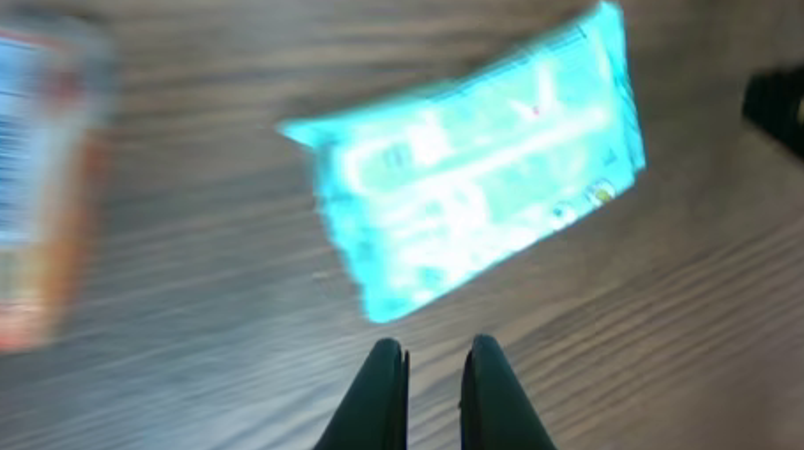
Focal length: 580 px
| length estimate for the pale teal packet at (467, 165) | 13.0 centimetres |
